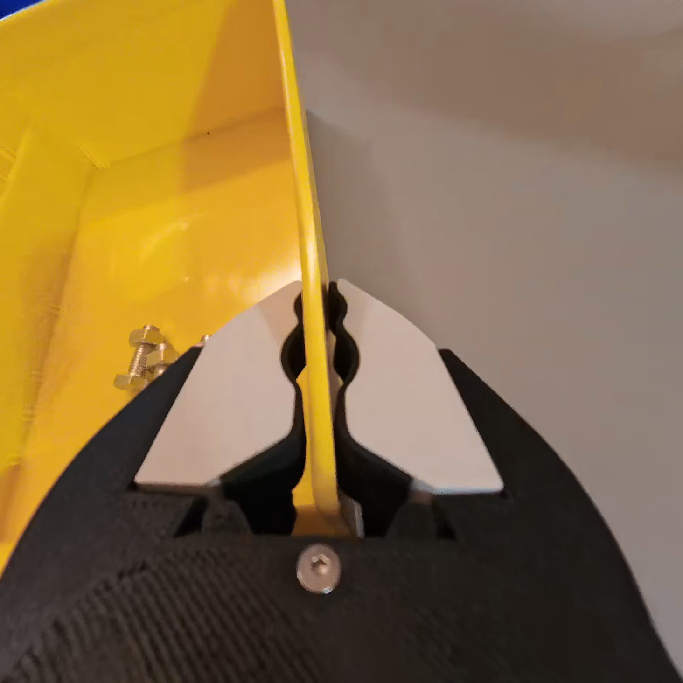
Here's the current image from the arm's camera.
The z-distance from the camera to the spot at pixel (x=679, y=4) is twenty-two centimetres.
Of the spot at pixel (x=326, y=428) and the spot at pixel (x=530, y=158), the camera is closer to the spot at pixel (x=326, y=428).
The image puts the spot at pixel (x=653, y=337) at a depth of sixteen centimetres.
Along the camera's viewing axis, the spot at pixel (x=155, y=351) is twenty centimetres out.
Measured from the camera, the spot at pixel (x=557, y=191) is twenty centimetres away.
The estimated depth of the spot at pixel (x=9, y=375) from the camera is twenty centimetres.
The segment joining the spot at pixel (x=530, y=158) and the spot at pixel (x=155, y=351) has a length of twenty-three centimetres.
